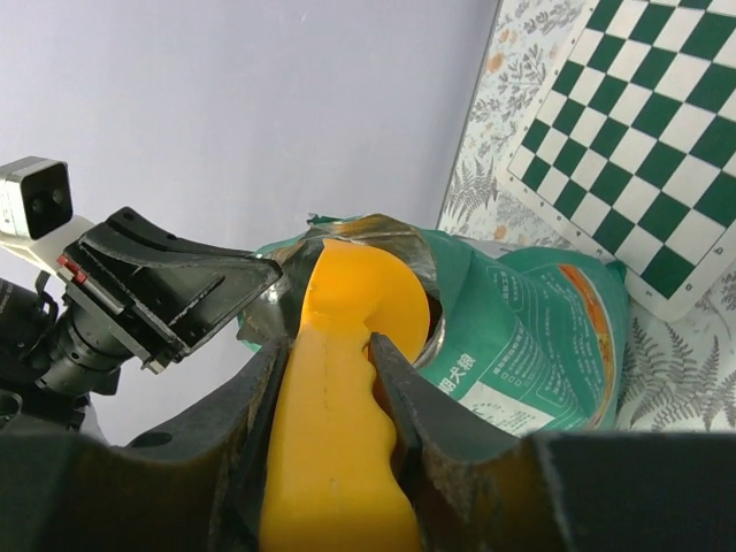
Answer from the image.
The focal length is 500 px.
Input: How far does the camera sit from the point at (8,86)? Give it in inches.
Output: ~24.6 in.
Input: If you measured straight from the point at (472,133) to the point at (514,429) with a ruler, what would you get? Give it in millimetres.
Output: ~563 mm.
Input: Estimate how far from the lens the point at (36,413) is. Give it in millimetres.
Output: ~341 mm.
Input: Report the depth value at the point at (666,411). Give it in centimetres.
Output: ~44.7 cm.
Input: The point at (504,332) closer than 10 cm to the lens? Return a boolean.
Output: False
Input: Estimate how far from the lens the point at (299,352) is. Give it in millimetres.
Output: ~127 mm.
